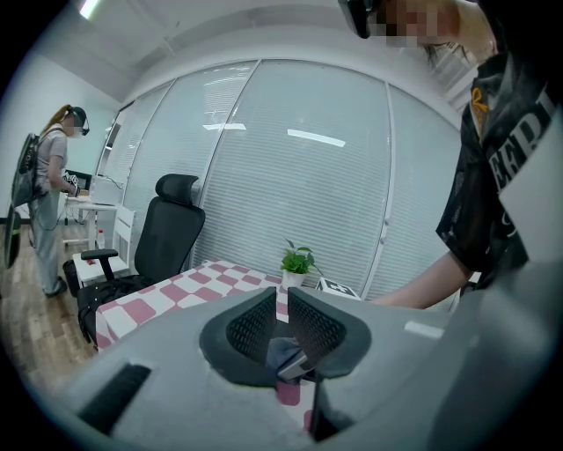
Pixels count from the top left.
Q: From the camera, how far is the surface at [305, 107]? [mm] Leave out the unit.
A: 692
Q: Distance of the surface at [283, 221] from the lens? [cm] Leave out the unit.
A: 70.8
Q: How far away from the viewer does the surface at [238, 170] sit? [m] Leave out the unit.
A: 0.739
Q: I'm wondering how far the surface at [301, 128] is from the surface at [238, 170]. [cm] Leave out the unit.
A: 45.6
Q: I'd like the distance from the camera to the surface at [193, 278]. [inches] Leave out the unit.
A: 17.3
